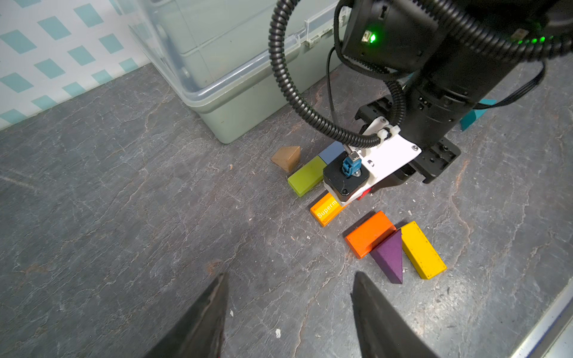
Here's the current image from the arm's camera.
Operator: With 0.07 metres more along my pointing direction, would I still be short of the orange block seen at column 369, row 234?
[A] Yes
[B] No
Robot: [A]
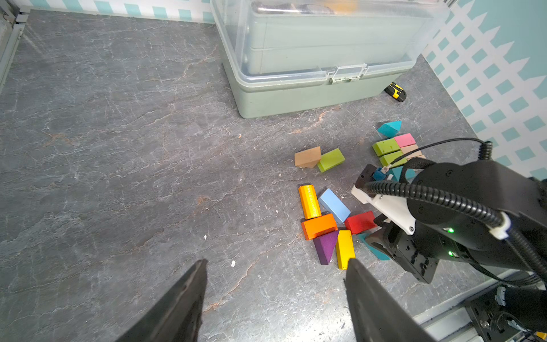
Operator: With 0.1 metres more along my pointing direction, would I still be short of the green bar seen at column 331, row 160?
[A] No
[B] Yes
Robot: [B]
